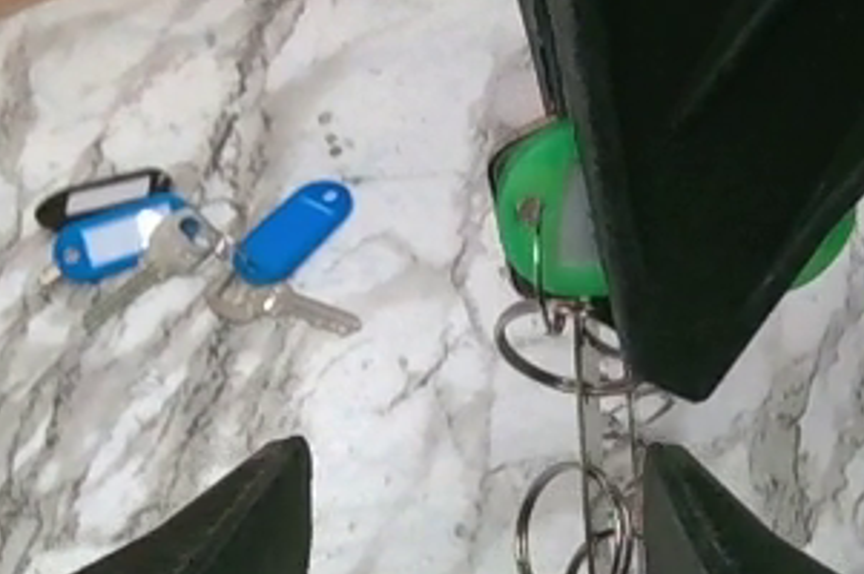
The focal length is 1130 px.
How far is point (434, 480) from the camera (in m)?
0.32
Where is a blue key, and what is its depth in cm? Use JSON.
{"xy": [99, 248], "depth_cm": 37.8}
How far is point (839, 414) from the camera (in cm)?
31.4
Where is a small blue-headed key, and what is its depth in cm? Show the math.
Position in the image: (317, 210)
Edge pixels: (244, 279), (340, 183)
Span in the image = sqrt((340 - 244)^2 + (279 - 183)^2) = 136 px
Real span ≈ 4.8 cm
Depth = focal length * real span / span in the image = 1130 * 4.8 / 136 = 39.9 cm
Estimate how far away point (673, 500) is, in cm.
12.2
